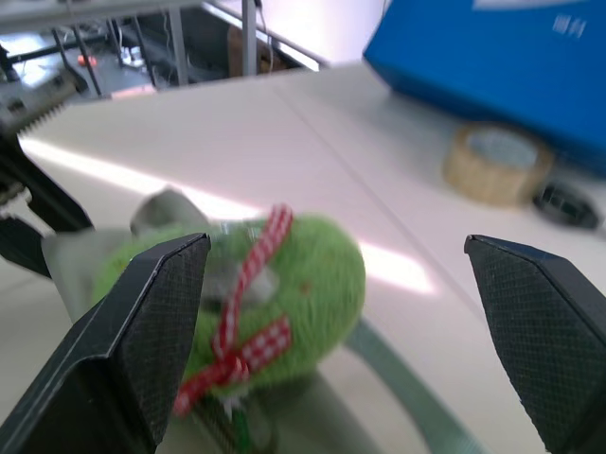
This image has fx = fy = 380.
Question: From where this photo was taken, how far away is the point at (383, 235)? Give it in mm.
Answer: Approximately 362 mm.

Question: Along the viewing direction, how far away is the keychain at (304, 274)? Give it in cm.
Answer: It's about 13.0 cm away.

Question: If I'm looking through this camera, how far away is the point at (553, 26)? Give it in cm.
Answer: It's about 38.8 cm away.

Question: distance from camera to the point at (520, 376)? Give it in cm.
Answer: Close to 7.8 cm.

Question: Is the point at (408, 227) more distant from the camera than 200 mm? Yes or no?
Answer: Yes.

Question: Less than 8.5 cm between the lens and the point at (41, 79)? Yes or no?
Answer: No.

